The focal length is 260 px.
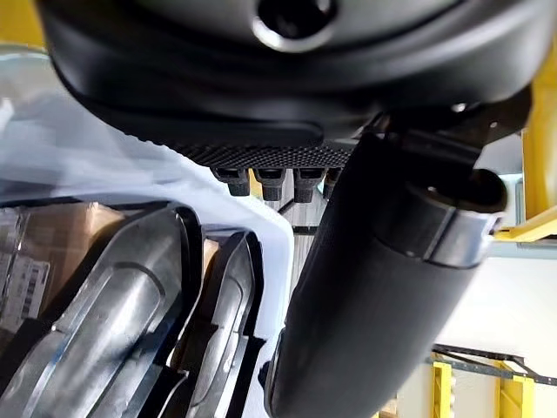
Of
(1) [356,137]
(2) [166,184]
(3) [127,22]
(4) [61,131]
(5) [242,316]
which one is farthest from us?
(5) [242,316]

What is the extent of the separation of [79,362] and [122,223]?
0.326 feet

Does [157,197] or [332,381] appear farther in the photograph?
[157,197]

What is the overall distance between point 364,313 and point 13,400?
202 millimetres

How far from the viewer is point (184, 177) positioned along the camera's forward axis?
0.223 meters

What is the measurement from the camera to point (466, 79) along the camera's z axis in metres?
0.046

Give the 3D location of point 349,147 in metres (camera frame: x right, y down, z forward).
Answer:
(0.017, -0.022, 0.078)

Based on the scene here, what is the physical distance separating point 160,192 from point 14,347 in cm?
13.3

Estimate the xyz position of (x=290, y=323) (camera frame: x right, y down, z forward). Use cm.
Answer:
(0.0, 3.2, 8.2)

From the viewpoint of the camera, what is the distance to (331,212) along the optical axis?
0.222 ft

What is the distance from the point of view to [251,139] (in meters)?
0.064

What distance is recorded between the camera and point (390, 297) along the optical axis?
6.0 centimetres

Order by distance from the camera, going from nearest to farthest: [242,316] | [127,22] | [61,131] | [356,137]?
1. [127,22]
2. [356,137]
3. [61,131]
4. [242,316]

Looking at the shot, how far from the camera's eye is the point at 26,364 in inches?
5.79

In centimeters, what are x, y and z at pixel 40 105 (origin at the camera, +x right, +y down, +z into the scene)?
(-13.2, -6.1, 13.7)

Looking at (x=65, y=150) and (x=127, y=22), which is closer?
(x=127, y=22)

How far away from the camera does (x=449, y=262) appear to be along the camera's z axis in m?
0.056

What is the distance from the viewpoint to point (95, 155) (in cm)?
18.0

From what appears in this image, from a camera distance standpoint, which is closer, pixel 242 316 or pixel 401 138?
pixel 401 138

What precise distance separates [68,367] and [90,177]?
13.2 centimetres

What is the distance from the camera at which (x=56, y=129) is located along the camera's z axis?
0.503 ft

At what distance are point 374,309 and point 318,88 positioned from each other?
0.163ft
